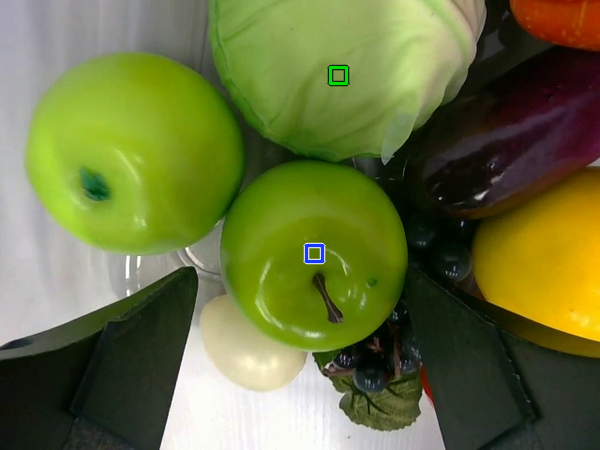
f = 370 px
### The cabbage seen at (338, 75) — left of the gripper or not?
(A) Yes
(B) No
B

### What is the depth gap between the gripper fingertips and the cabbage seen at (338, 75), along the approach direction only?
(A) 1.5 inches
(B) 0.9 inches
B

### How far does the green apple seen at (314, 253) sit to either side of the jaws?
right 0.2 inches

